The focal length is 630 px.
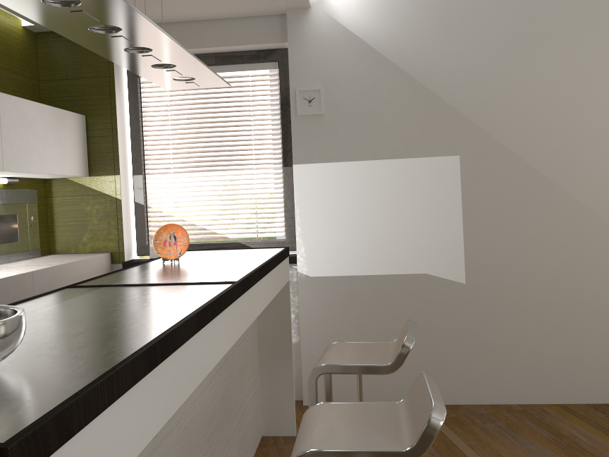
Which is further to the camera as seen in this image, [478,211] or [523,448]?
[478,211]

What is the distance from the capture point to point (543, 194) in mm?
4050

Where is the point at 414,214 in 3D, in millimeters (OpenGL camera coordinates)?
(724, 91, -4135)

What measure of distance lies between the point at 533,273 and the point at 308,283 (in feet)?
4.83

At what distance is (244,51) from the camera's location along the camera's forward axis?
445cm

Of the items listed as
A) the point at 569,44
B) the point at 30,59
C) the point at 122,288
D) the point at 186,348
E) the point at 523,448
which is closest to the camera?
the point at 186,348

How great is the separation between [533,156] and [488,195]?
14.6 inches

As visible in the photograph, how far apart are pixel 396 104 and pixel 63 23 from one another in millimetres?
2589

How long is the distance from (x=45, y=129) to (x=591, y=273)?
3.57 meters

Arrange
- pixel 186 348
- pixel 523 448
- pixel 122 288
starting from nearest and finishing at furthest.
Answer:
pixel 186 348
pixel 122 288
pixel 523 448

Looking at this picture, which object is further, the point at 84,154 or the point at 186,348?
the point at 84,154

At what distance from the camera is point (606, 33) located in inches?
156

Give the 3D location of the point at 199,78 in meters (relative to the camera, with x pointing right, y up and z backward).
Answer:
(-0.48, 0.68, -2.85)

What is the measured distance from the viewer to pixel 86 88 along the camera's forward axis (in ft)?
14.5

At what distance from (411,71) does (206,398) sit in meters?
2.56

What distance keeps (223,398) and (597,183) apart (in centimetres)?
275

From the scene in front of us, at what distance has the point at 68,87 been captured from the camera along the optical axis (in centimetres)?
442

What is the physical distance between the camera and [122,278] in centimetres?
253

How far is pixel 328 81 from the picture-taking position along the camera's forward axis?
414 cm

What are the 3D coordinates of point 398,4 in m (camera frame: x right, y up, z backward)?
(0.61, 1.46, -4.07)

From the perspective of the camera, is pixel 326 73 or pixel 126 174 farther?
pixel 126 174

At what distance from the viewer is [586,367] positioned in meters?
4.08

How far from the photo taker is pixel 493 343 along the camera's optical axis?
4.13 meters
